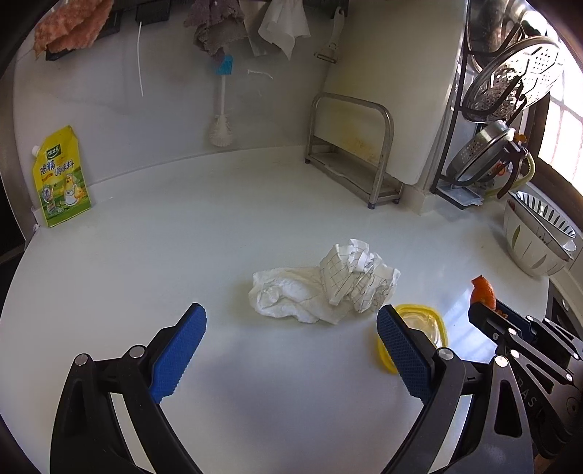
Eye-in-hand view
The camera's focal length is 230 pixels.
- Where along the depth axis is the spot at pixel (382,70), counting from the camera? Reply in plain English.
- Estimated at 27cm.
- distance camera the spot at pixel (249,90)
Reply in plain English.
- The camera is 35cm from the spot at pixel (249,90).
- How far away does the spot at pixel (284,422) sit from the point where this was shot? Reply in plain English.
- 12cm.
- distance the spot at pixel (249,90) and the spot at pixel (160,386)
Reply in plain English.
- About 45cm apart.
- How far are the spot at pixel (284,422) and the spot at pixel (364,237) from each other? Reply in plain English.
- Roughly 24cm.
